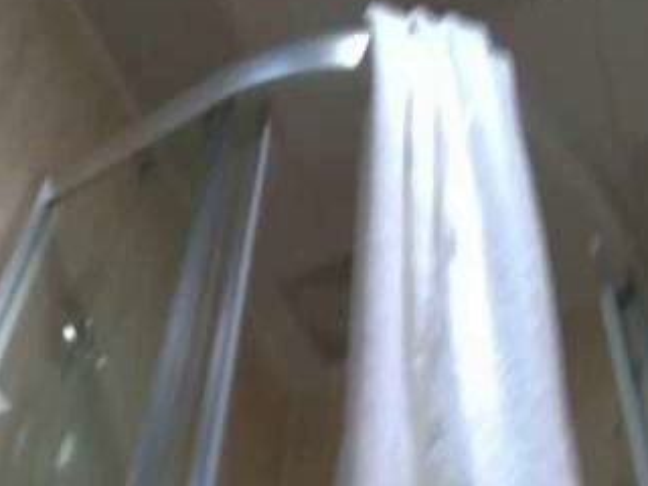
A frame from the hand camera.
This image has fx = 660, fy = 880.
Query: what is distance of the spot at (35, 361) to the camera
Roughly is fine.
Result: It's about 38 inches away.
Query: what is distance of the spot at (84, 201) to the camera
Roughly is fine.
Result: It's about 43 inches away.
Query: what is distance of the spot at (21, 276) to the camera
Roughly is fine.
Result: It's about 39 inches away.
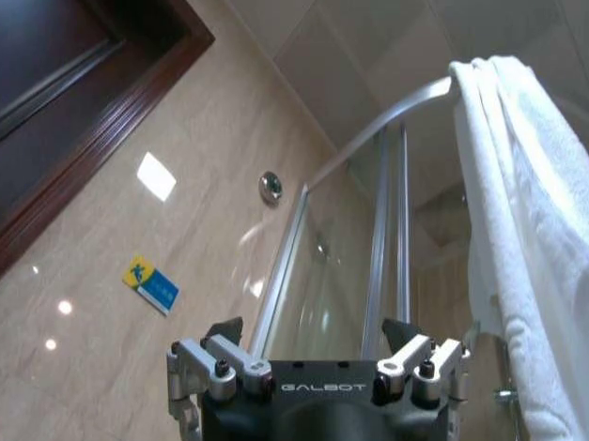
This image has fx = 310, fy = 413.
Query: what is distance of the spot at (330, 252) to the camera
Roughly is fine.
Result: It's about 45 inches away.
Query: what is distance of the blue sign located at (151, 284) to the camera
Roughly is fine.
Result: It's about 28 inches away.
Query: what is distance of the spot at (492, 41) to the camera
Roughly is fine.
Result: It's about 43 inches away.
